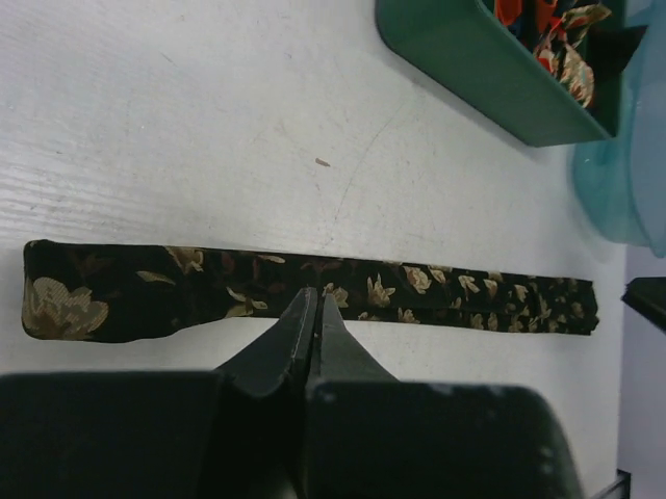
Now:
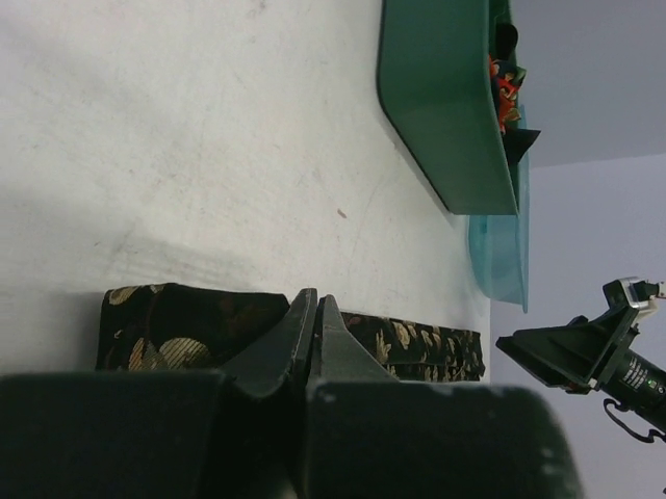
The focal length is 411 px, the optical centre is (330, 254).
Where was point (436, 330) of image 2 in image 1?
[495, 276]
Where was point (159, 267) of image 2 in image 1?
[93, 222]
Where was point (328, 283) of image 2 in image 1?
[304, 230]
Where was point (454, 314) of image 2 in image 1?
[542, 260]
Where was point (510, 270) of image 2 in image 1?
[625, 207]
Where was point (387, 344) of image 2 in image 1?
[388, 288]
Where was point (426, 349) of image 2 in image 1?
[462, 295]
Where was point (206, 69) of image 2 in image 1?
[127, 58]
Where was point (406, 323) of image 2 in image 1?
[431, 268]
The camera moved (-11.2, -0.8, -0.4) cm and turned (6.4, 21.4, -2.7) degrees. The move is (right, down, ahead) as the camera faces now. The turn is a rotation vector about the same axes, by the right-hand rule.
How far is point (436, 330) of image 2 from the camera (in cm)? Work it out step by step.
Same point in image 1: (495, 276)
Lens distortion: small
Without the rotation = (495, 276) rotated by (-6.4, -21.4, 2.7) degrees = (332, 324)
Disparity in x = 332 - 436 = -104 px
Pixels from centre = 332 - 330 = 2 px
Depth = (focal length * move right - pixels from centre * move ahead) / disparity = (411 * (-11.2) - 2 * (-0.4)) / (-104) = (-4603.2 - (-0.8)) / (-104) = -4602.4 / (-104) = 44.3 cm
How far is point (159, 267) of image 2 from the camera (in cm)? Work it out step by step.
Same point in image 1: (93, 222)
Lens distortion: small
Without the rotation = (93, 222) rotated by (-6.4, -21.4, 2.7) degrees = (-180, 245)
Disparity in x = -180 - 159 = -339 px
Pixels from centre = -180 - 330 = -510 px
Depth = (focal length * move right - pixels from centre * move ahead) / disparity = (411 * (-11.2) - (-510) * (-0.4)) / (-339) = (-4603.2 - 204) / (-339) = -4807.2 / (-339) = 14.2 cm
